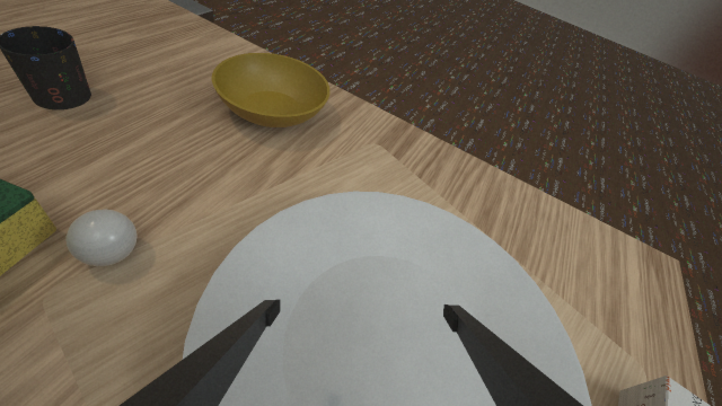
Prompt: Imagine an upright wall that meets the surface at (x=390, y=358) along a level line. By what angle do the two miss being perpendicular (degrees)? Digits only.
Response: 0

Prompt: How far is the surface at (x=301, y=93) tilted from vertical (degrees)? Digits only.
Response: 50

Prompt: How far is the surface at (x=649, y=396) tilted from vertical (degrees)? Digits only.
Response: 0

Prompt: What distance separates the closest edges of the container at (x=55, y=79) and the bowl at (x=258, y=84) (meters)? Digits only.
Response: 0.11

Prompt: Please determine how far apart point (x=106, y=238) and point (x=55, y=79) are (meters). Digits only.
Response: 0.18

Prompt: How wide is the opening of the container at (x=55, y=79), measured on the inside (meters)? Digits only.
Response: 0.05

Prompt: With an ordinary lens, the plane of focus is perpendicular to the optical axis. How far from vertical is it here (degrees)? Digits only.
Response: 47

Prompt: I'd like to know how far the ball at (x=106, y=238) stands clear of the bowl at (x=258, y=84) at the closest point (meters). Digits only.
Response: 0.13

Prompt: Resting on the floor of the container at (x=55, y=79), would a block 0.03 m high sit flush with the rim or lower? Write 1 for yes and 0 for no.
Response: 1

